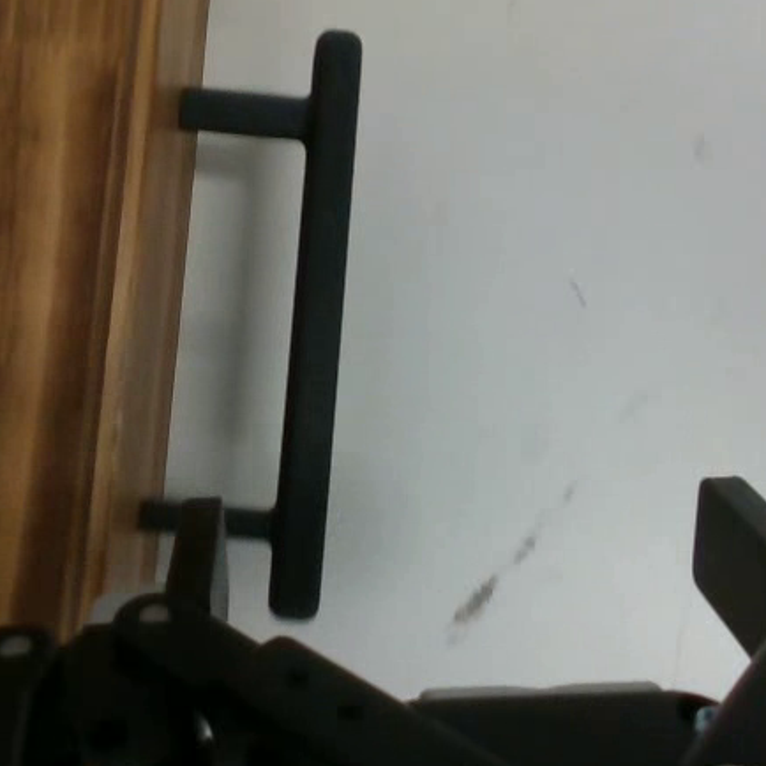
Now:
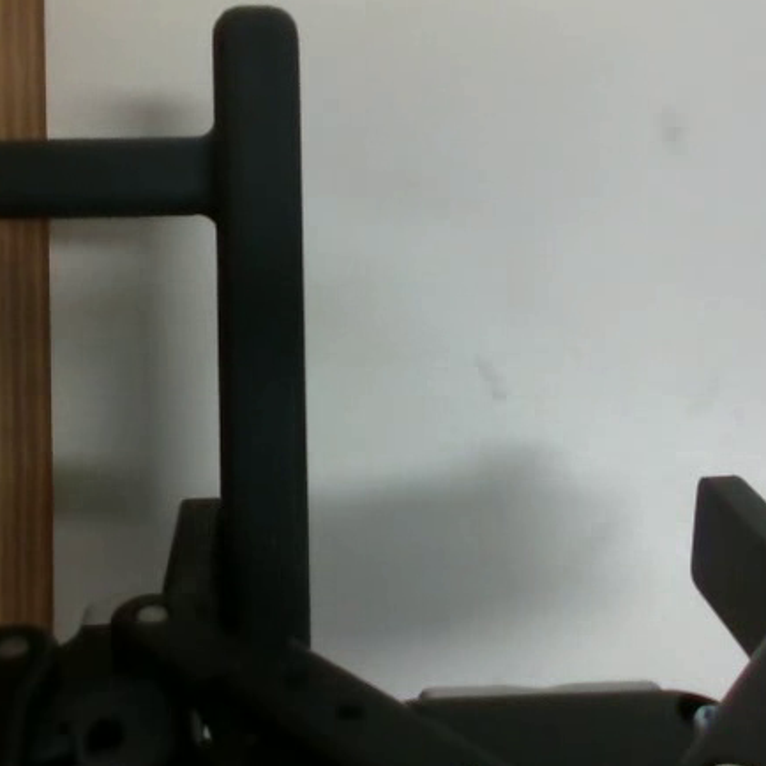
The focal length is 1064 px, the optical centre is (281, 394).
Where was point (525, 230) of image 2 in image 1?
[608, 215]
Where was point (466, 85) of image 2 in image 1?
[579, 124]
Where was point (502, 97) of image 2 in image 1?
[600, 134]
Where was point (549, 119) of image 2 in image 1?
[628, 150]
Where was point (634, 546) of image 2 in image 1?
[661, 420]
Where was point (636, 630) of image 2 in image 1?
[658, 473]
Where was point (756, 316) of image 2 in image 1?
[748, 288]
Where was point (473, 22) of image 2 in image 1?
[587, 87]
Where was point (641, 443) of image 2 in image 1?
[670, 357]
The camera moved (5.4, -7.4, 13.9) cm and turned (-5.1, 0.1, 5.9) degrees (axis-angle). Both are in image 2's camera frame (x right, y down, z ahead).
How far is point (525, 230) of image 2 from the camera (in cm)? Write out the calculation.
Match in image 1: (608, 215)
Lens distortion: small
With the camera's turn undone = (608, 215) rotated by (5.1, -0.1, -5.9) degrees = (587, 83)
Disparity in y = 83 - 230 = -147 px
Pixels from centre = 83 - 394 = -311 px
Depth = (focal length · move down - pixels from centre · move ahead) / disparity = (1064 · (-7.4) - (-311) · 13.9) / (-147) = (-7873.6 - (-4322.9)) / (-147) = -3550.7 / (-147) = 24.2 cm
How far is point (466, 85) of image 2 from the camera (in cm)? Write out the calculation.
Match in image 1: (579, 124)
Lens distortion: small
With the camera's turn undone = (579, 124) rotated by (5.1, -0.1, -5.9) degrees = (550, -9)
Disparity in y = -9 - 85 = -94 px
Pixels from centre = -9 - 394 = -403 px
Depth = (focal length · move down - pixels from centre · move ahead) / disparity = (1064 · (-7.4) - (-403) · 13.9) / (-94) = (-7873.6 - (-5601.7)) / (-94) = -2271.9 / (-94) = 24.2 cm
